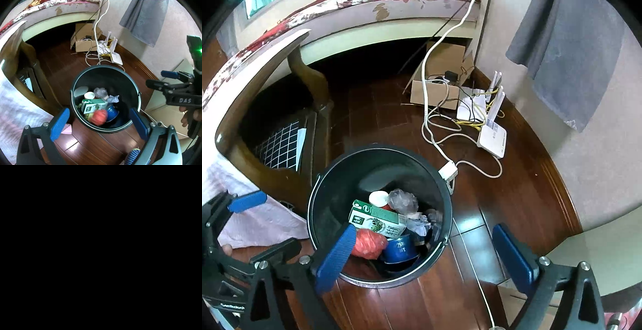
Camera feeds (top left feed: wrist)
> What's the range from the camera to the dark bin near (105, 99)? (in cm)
40.3
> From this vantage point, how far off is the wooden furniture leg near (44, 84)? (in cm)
37.0
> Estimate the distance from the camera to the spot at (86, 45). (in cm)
61.1
